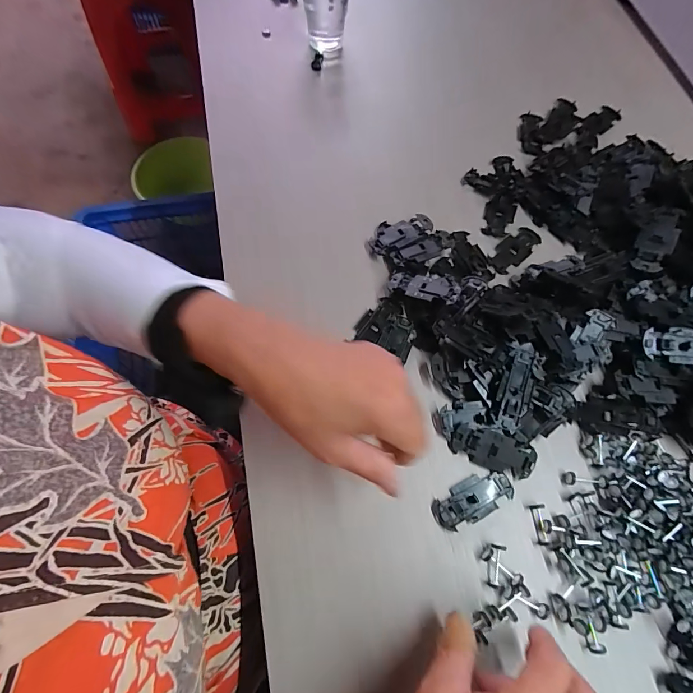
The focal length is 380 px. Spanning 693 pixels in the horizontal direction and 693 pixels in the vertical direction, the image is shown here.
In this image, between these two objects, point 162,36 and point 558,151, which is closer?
point 558,151

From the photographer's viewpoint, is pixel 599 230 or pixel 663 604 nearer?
pixel 663 604

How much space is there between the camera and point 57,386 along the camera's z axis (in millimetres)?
216

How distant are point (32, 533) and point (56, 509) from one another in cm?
1.4

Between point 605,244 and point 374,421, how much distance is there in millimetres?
330

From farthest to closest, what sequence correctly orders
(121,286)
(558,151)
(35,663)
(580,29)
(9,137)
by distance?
(9,137) > (580,29) > (558,151) > (121,286) > (35,663)

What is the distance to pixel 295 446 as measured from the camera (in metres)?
0.306

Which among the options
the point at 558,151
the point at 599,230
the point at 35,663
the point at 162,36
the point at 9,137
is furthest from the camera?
the point at 9,137

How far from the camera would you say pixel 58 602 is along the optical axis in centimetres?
15.7

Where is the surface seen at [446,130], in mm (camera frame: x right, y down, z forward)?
(148, -316, 598)

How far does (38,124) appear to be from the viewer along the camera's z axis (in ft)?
4.931

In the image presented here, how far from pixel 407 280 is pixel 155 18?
184.6cm

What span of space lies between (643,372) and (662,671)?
0.719ft

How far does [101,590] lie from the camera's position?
17.3cm

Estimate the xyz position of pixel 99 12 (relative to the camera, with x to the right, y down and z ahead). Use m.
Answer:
(-0.759, -1.013, 1.255)

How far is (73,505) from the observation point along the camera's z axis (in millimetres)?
180

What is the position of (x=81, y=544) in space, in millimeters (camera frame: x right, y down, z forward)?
(-127, 96, 176)

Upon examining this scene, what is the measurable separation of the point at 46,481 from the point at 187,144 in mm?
1357

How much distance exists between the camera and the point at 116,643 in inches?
6.60

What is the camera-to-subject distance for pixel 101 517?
189mm

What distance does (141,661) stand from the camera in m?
0.172

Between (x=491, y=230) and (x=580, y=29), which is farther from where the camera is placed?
(x=580, y=29)

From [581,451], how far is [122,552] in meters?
0.341
